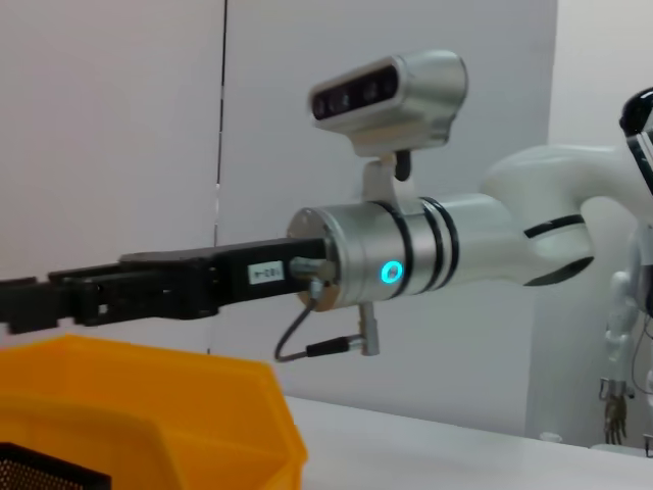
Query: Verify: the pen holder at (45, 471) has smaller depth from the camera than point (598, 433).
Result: Yes
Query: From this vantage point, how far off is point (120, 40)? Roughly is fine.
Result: 611mm
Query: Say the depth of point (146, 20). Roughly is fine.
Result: 648mm
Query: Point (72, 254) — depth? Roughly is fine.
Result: 573mm
